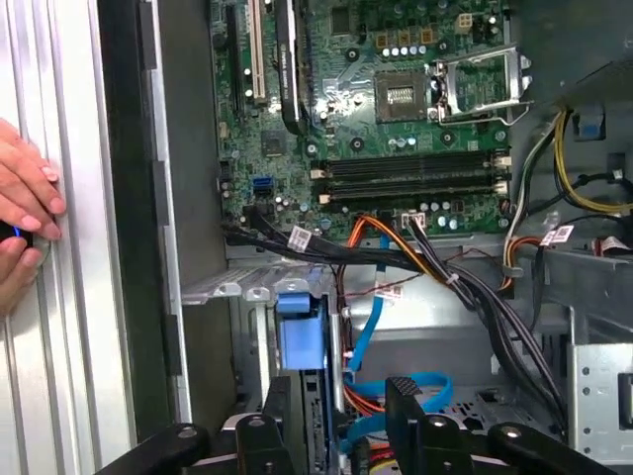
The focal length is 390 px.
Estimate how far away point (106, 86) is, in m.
0.18
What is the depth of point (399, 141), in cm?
32.4
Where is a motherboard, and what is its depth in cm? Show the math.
Pixel: (350, 109)
Edges: (217, 120), (501, 120)
Size in pixels = 501 - 217 = 284 px
True size ≈ 23.9 cm
Depth = focal length * true size / size in pixels = 390 * 23.9 / 284 = 32.8 cm
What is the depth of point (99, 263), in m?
0.38
